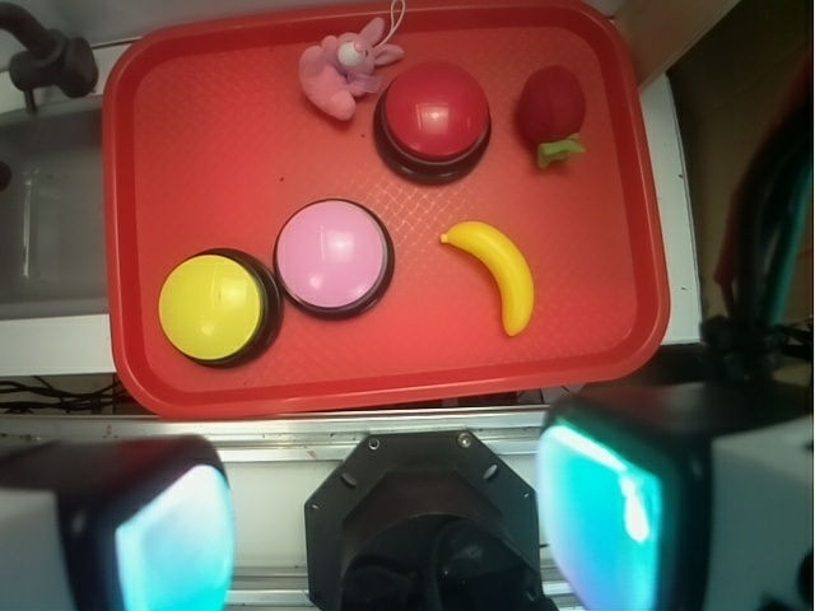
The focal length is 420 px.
The real width of the strawberry is roughly 49 millimetres.
Looking through the camera, the banana is about 302 millimetres away.
